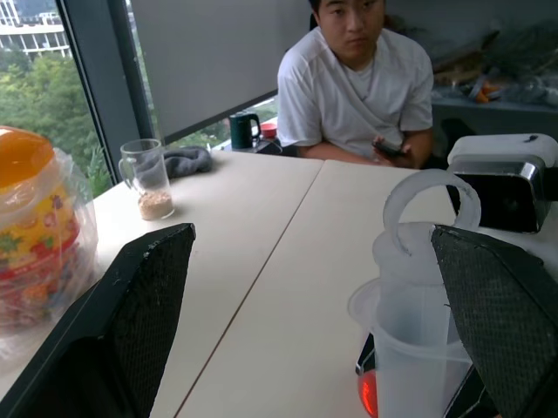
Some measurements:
(1) The surface at (44, 192) or the surface at (132, 281), which one's closer?
Solution: the surface at (132, 281)
(2) what is distance between the surface at (468, 326) and the surface at (157, 384)
In meters, please. Round it.
Solution: 0.07 metres
(3) what's the real distance the surface at (132, 281) to the surface at (510, 198)
In meters, please. Round it.
Solution: 0.16 metres
(4) How far is the surface at (468, 326) from where the picture was taken (meters)? Round it.
Solution: 0.08 metres
